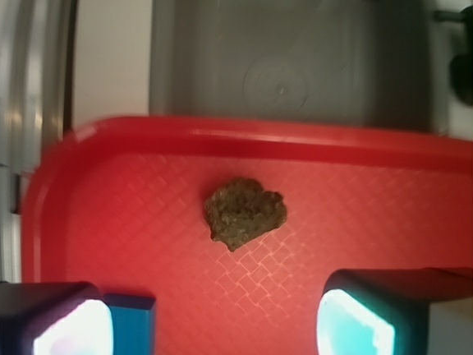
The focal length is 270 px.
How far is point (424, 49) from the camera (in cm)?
17.3
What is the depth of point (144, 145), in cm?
15.4
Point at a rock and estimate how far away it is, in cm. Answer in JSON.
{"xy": [244, 213], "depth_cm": 13.5}
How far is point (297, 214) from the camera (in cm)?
16.7
